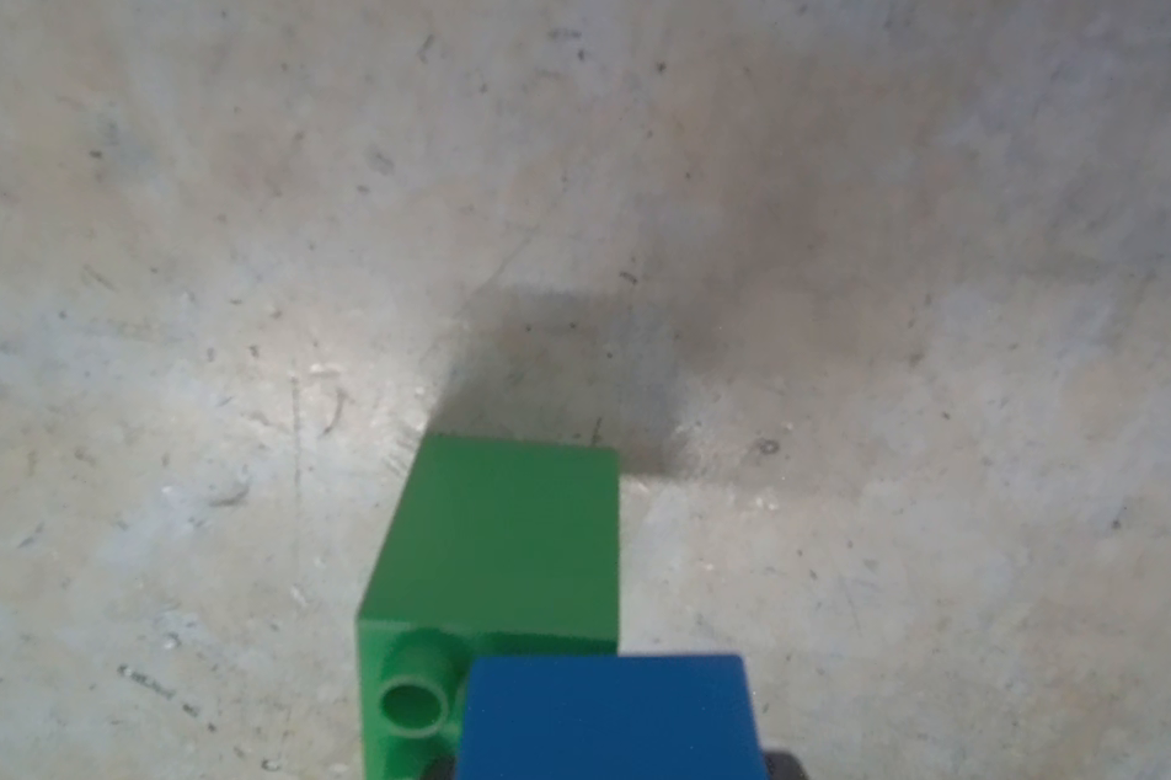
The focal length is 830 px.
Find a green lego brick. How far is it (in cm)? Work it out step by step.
Pixel: (497, 557)
Edges: (357, 623), (618, 623)
Apparent size = 618 - 357 = 261 px
Actual size ≈ 3.2 cm
Depth = focal length × actual size / apparent size = 830 × 3.2 / 261 = 10.2 cm
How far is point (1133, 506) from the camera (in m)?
0.137
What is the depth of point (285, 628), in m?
0.150
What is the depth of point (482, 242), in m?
0.120
